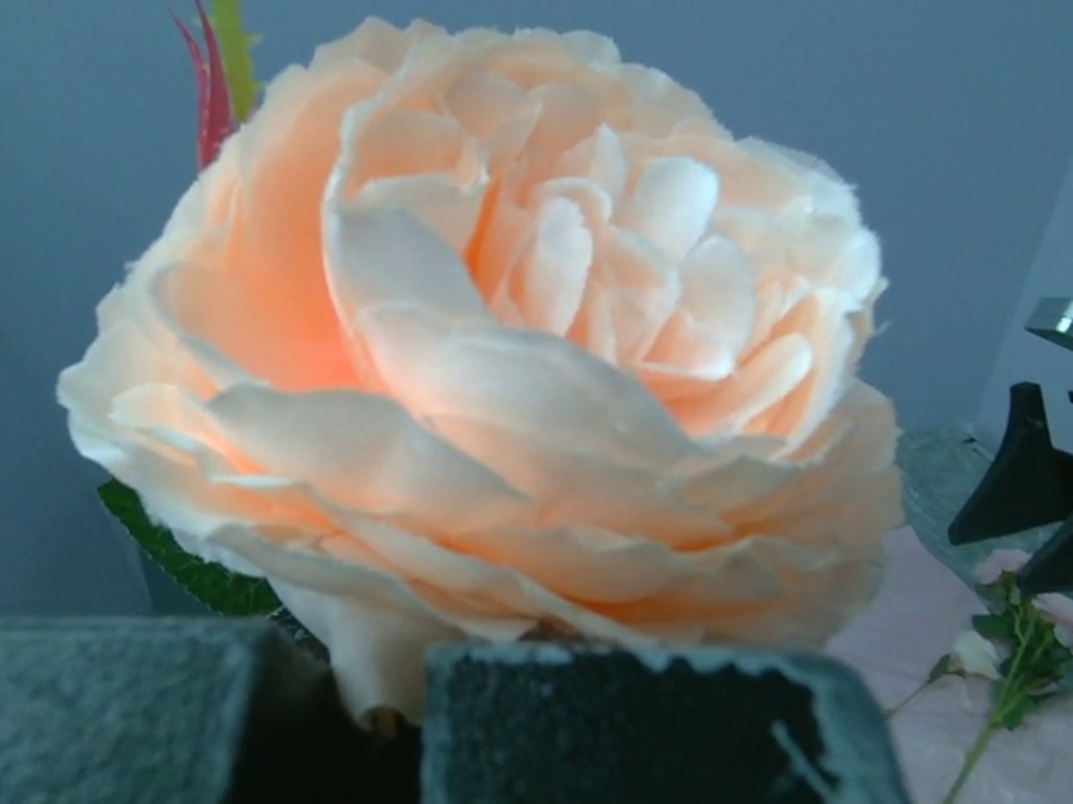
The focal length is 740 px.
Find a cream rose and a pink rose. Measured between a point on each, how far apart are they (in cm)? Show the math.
Cream rose: pixel (466, 391), depth ~ 7.0 cm
Pink rose: pixel (997, 568), depth ~ 82.9 cm
Gap across the image ~ 62.0 cm
Depth gap = 82.9 - 7.0 = 75.9 cm
Distance = sqrt(gap across the image**2 + depth gap**2) = sqrt(62.0**2 + 75.9**2) = 98.0 cm
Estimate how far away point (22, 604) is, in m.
0.62
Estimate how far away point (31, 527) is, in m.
0.67
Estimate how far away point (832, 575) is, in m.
0.08
